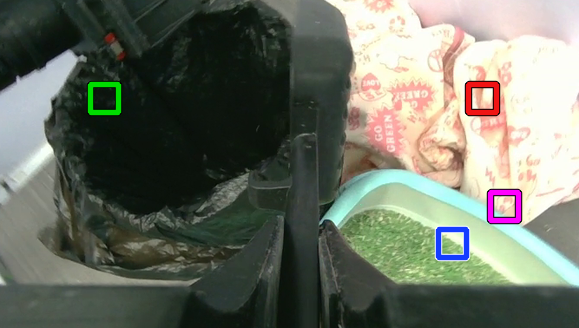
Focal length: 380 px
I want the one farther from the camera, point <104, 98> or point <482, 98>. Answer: point <482, 98>
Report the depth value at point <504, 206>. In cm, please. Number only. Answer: 41.6
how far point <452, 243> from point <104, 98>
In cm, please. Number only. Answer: 43.1
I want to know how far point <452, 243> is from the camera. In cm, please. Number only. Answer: 46.7
